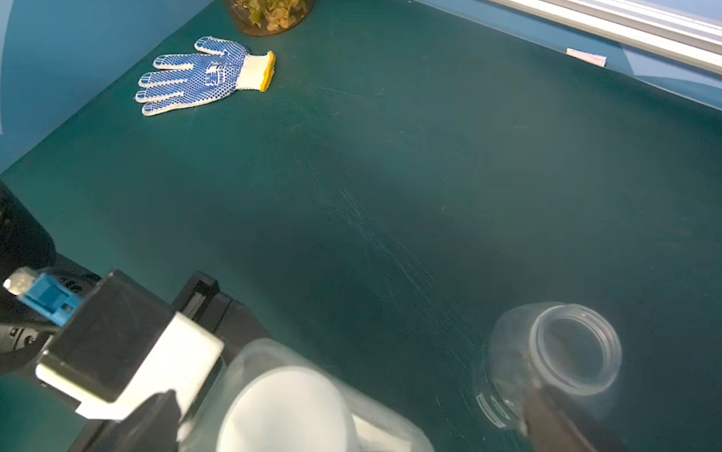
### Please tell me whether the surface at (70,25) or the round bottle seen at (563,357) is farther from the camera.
The surface at (70,25).

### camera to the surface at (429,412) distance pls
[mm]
344 millimetres.

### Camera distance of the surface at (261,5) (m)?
0.573 metres.

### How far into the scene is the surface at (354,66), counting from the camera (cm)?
54.9 centimetres.

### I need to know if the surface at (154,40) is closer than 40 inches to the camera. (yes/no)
Yes.

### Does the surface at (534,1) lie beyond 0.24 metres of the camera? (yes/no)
Yes.

